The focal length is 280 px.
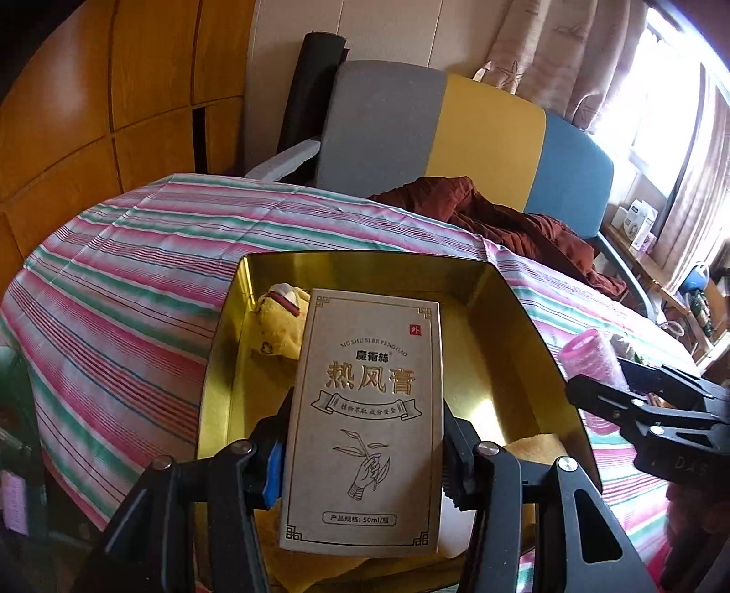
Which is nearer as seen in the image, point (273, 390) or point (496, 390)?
point (273, 390)

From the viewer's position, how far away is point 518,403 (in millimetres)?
234

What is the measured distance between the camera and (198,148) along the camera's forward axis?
80.4 cm

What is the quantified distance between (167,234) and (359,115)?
0.754m

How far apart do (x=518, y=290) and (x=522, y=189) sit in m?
0.672

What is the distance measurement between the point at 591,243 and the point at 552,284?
0.756 metres

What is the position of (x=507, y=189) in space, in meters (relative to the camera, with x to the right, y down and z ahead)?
(0.497, -0.451, 0.801)

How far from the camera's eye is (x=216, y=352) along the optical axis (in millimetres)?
179

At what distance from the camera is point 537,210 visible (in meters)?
0.813

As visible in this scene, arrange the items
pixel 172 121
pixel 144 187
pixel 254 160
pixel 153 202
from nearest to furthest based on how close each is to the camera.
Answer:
pixel 153 202 → pixel 144 187 → pixel 172 121 → pixel 254 160

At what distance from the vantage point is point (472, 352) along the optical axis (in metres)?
0.271

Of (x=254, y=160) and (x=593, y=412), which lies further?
(x=254, y=160)

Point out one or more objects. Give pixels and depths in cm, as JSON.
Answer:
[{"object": "gold tray", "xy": [525, 329], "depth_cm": 24.6}]

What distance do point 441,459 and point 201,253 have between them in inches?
14.52

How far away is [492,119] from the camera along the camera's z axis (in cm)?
68.3

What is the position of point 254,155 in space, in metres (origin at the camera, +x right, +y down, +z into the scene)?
(-0.536, -0.812, 1.139)

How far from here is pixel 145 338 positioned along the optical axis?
0.738ft

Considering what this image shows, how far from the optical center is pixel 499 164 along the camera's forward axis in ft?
2.494
